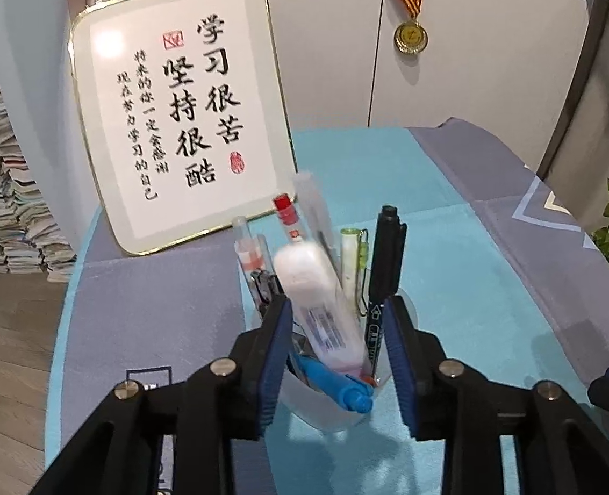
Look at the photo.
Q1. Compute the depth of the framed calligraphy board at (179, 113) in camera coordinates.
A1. 26.2 centimeters

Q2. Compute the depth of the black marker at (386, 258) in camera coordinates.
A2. 14.3 centimeters

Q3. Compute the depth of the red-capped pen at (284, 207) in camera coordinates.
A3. 15.0 centimeters

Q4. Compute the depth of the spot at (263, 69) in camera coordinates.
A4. 27.5 centimeters

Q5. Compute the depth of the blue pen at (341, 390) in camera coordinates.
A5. 10.2 centimeters

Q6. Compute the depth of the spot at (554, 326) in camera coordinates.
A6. 22.8 centimeters

